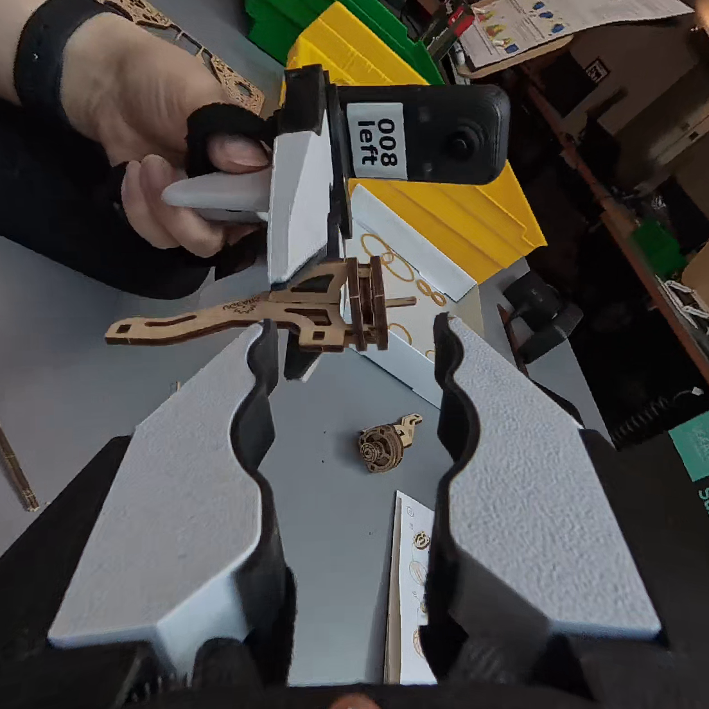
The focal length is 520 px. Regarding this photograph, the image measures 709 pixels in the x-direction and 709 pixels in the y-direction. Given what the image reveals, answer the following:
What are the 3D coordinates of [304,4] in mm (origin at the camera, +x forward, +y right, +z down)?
(624, -59, -411)

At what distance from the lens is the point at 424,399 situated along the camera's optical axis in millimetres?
429

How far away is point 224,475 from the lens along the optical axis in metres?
0.084

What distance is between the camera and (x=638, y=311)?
2254 millimetres

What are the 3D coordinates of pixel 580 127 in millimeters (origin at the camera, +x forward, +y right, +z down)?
(4935, 2147, -2134)

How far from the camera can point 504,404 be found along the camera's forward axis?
100mm

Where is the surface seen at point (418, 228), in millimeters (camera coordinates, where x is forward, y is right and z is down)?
(549, 68, -131)

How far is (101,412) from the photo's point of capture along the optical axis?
246 millimetres

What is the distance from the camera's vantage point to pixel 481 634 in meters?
0.070

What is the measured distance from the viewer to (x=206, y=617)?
0.065 metres

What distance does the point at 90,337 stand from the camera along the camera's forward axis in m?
0.265

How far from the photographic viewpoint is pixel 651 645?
0.195 feet

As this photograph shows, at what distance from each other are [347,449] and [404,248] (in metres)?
0.276

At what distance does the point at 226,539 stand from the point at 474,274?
21.94 inches
